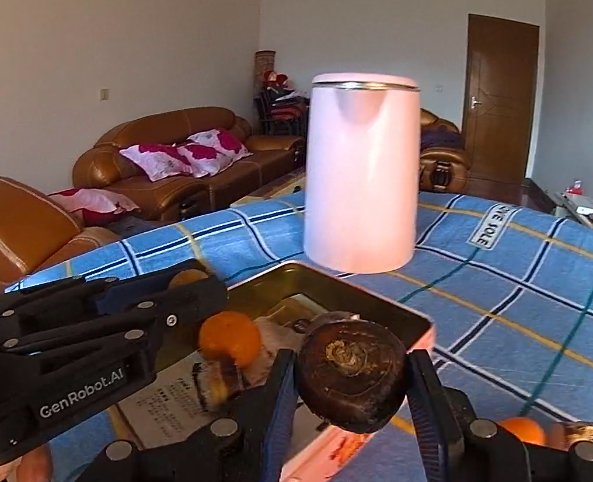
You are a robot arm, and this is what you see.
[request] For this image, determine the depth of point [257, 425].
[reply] About 7.9 cm.
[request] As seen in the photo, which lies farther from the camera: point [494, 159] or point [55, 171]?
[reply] Point [494, 159].
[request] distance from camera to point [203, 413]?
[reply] About 21.8 cm.
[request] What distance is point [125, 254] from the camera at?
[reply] About 38.7 cm.
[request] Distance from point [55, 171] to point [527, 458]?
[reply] About 270.2 cm.
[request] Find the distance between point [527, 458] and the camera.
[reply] About 5.3 cm.
